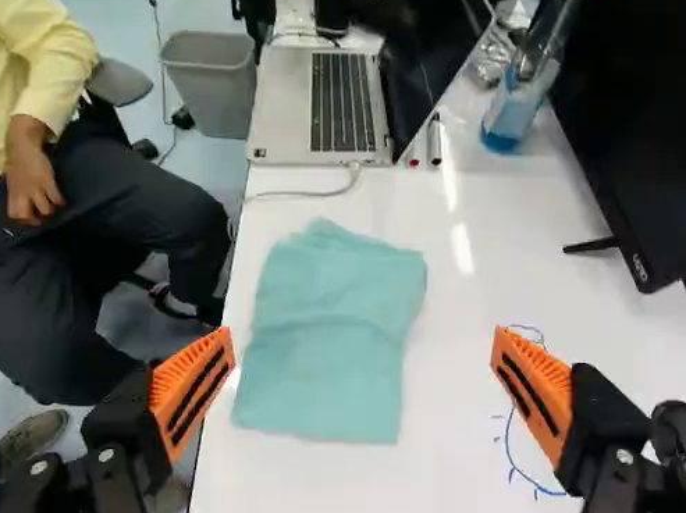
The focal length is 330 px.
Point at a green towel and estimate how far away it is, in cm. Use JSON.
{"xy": [338, 291], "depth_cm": 38.3}
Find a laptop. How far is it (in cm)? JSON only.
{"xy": [336, 106], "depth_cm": 57.1}
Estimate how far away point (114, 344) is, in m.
1.102
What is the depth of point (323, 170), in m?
0.507
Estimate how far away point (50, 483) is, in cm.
9.6
